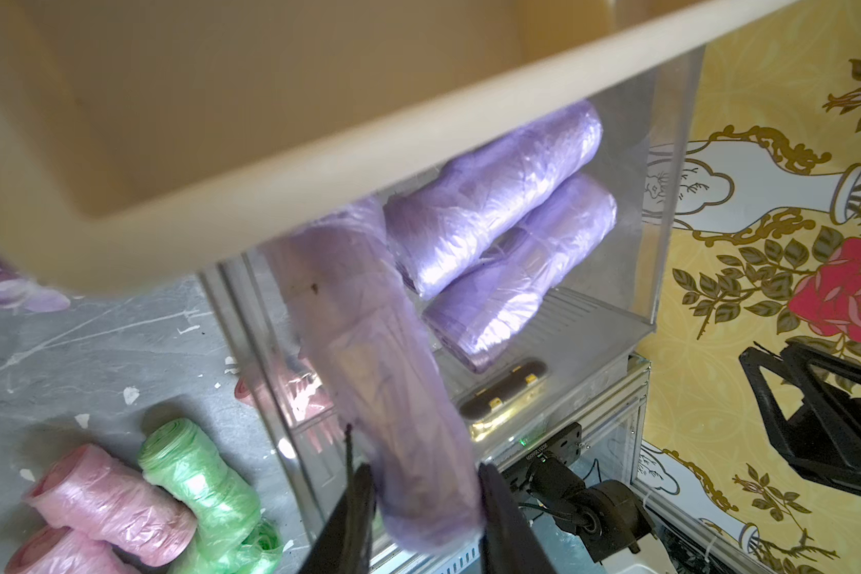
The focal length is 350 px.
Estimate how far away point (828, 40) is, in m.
0.391
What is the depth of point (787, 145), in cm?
43.9
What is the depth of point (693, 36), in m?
0.071
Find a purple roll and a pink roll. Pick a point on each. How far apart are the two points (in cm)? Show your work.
Purple roll: at (489, 303), depth ≈ 14.9 cm
Pink roll: at (92, 496), depth ≈ 22.3 cm
Offset across the image ≈ 27.0 cm
Depth offset = 22.3 − 14.9 = 7.4 cm
Total distance = √(offset across the image² + depth offset²) = √(27.0² + 7.4²) = 28.0 cm
